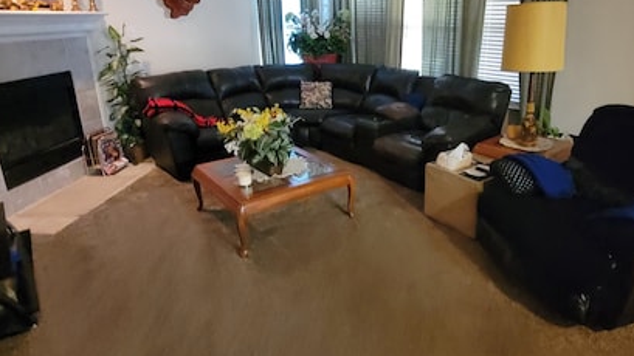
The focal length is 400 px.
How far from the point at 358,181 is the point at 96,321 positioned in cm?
222

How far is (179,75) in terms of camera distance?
4.42 metres

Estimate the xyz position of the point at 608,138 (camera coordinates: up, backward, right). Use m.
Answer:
(0.25, -2.30, 1.84)

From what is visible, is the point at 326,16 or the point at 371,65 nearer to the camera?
the point at 371,65

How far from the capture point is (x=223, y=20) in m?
4.93

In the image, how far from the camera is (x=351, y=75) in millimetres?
4724

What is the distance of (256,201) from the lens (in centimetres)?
257

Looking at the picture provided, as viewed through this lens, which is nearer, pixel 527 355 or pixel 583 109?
pixel 527 355

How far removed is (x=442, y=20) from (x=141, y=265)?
3.62m

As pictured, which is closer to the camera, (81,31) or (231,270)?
(231,270)

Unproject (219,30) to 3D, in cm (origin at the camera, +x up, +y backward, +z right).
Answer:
(184, -494, -117)

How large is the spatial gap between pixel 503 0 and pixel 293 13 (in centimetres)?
286

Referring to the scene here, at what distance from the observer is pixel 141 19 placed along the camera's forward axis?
4375 millimetres

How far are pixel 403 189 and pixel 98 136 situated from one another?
2.95 metres

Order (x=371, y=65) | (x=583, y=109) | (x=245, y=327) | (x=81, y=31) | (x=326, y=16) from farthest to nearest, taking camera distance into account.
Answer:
(x=326, y=16)
(x=371, y=65)
(x=81, y=31)
(x=583, y=109)
(x=245, y=327)

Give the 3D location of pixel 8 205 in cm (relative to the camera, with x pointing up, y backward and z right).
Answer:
(-19, -341, -236)

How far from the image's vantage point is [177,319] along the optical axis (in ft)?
7.21

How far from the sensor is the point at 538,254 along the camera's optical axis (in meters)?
1.96

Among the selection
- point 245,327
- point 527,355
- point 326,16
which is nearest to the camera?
point 527,355

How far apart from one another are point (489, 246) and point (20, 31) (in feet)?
12.6

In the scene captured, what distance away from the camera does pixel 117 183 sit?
3939 millimetres

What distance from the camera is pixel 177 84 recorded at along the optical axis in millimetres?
4369

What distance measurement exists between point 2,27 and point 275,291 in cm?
285
